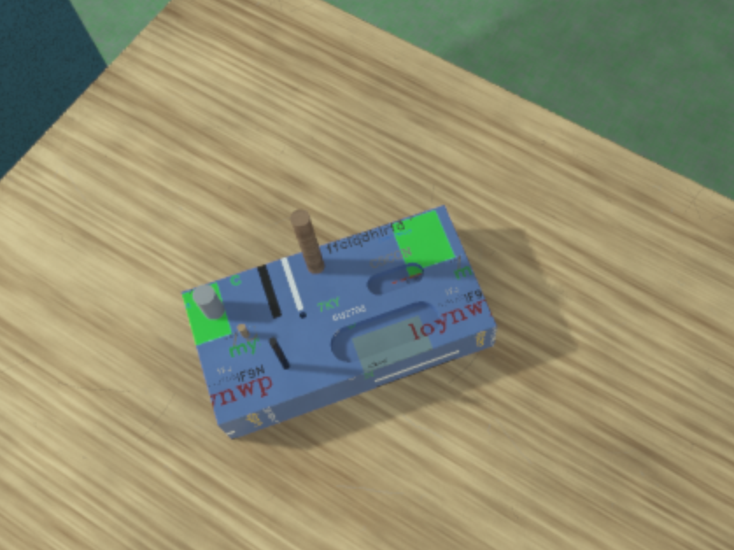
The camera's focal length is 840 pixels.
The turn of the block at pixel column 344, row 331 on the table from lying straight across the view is 19°.
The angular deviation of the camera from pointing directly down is 25°.
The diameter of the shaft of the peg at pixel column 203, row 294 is 1.2 centimeters.
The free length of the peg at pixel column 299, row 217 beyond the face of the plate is 5.7 centimeters.
